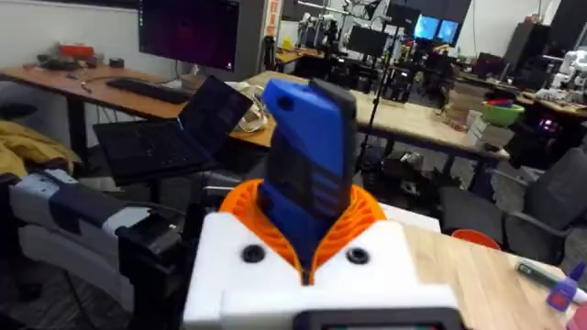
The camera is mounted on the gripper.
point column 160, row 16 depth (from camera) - 1.88 metres
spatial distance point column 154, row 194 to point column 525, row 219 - 1.47 metres
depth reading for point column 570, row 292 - 0.68 metres
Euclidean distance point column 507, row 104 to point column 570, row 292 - 1.71 metres
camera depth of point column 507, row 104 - 2.08 metres
